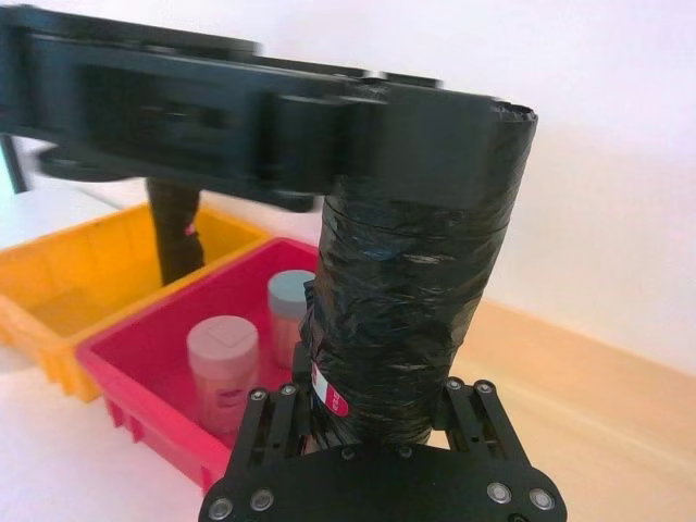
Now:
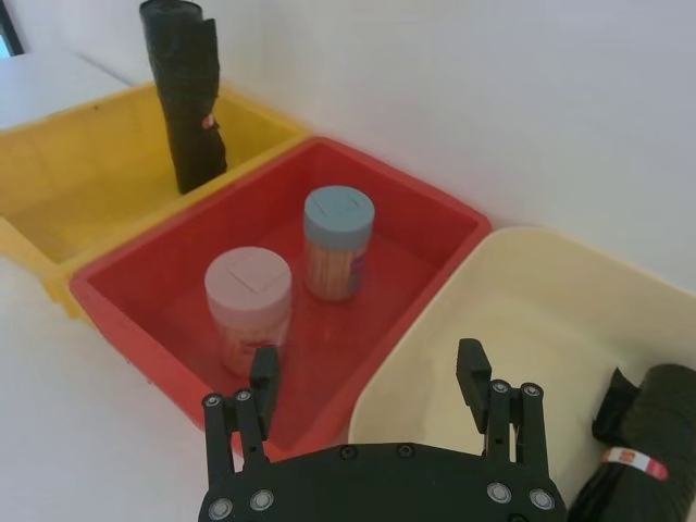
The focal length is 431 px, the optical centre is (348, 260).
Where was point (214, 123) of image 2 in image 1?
[195, 231]
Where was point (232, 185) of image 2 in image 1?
[209, 275]
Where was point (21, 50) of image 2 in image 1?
[25, 189]
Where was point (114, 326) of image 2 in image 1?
[112, 381]
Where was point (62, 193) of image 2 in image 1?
[60, 295]
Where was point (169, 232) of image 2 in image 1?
[157, 311]
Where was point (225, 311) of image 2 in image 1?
[204, 362]
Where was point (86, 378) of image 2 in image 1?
[78, 443]
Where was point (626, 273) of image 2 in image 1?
[529, 320]
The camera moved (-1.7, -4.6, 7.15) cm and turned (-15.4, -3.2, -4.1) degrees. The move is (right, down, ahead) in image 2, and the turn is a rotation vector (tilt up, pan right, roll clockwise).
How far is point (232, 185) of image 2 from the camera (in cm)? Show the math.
Match in image 1: (209, 275)
Lens distortion: small
Corrected for the turn = (209, 275) rotated by (15.4, 3.2, 4.1) degrees = (235, 149)
Shift in y = 149 - 185 = -36 px
Pixels from centre = 149 - 260 = -111 px
Depth = (focal length * move down - pixels from centre * move ahead) / shift = (431 * (-4.6) - (-111) * 7.15) / (-36) = (-1982.6 - (-793.65)) / (-36) = -1188.95 / (-36) = 33.0 cm
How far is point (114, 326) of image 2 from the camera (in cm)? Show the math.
Match in image 1: (112, 381)
Lens distortion: small
Corrected for the turn = (112, 381) rotated by (15.4, 3.2, 4.1) degrees = (146, 245)
Shift in y = 245 - 326 = -81 px
Pixels from centre = 245 - 260 = -15 px
Depth = (focal length * move down - pixels from centre * move ahead) / shift = (431 * (-4.6) - (-15) * 7.15) / (-81) = (-1982.6 - (-107.25)) / (-81) = -1875.35 / (-81) = 23.2 cm
